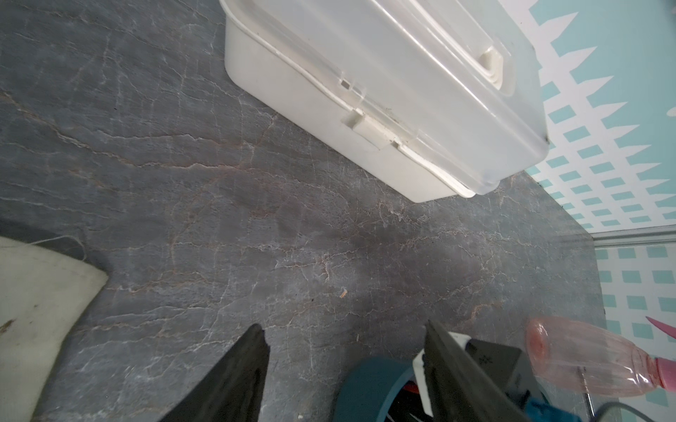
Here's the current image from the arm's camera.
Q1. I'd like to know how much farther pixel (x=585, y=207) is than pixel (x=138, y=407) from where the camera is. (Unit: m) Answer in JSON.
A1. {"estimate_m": 0.451}

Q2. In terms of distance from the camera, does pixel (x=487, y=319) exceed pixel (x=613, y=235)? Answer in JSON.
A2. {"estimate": false}

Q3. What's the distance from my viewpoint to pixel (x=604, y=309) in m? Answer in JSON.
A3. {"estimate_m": 0.556}

